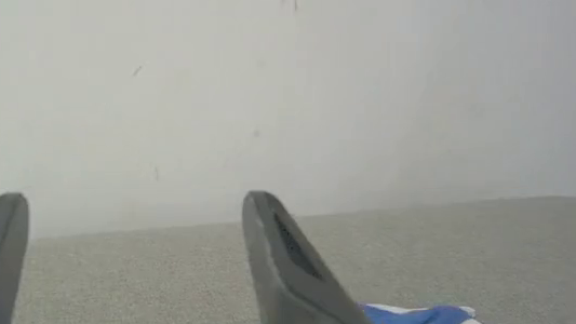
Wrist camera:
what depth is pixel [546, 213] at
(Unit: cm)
67 centimeters.
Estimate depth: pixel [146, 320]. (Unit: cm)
37 centimeters.
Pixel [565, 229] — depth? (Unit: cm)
63 centimeters.
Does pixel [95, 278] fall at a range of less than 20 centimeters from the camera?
No.
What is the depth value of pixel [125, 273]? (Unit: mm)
414 millimeters.
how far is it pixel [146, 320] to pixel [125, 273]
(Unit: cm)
6 centimeters.
